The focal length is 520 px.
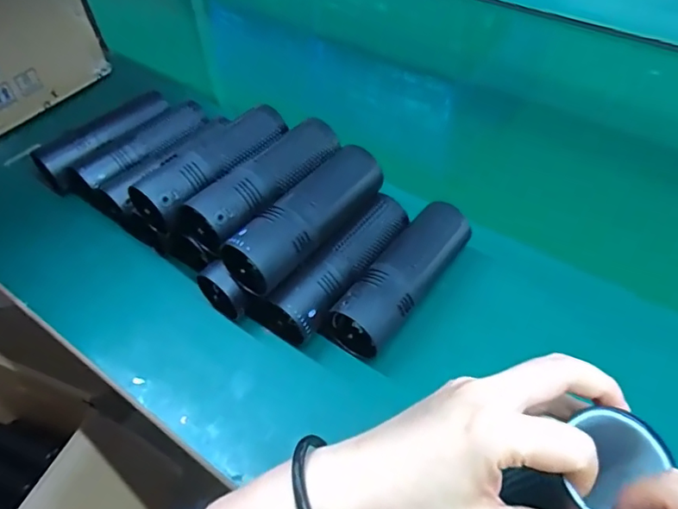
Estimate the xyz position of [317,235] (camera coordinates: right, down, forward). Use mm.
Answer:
(-19, -16, 443)

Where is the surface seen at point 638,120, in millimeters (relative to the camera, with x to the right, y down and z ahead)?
(1118, -500, 1936)

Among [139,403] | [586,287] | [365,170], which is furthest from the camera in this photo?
[586,287]

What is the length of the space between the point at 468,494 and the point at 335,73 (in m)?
2.252

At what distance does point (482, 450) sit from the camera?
0.218 metres

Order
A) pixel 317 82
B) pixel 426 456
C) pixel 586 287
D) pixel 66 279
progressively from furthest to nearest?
pixel 317 82 > pixel 586 287 > pixel 66 279 > pixel 426 456

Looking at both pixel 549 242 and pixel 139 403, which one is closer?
pixel 139 403

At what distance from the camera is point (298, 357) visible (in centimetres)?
44.8

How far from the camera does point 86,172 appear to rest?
0.566m

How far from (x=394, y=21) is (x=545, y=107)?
2.230ft

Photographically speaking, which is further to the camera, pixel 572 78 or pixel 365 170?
pixel 572 78

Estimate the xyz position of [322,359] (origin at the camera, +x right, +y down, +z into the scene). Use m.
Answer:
(-0.015, 0.091, 0.452)

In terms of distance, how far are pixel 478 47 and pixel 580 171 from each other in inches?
24.16

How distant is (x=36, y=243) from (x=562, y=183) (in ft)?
6.215

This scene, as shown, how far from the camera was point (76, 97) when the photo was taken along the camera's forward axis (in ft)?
2.471

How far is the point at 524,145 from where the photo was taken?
206.7cm

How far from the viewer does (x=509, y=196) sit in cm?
203.1

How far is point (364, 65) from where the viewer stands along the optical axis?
7.151ft

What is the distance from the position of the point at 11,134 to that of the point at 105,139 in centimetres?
18.3

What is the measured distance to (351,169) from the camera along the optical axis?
480mm

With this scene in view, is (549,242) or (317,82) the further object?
(317,82)

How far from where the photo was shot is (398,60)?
2115 millimetres

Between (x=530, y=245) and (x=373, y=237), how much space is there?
5.503 ft
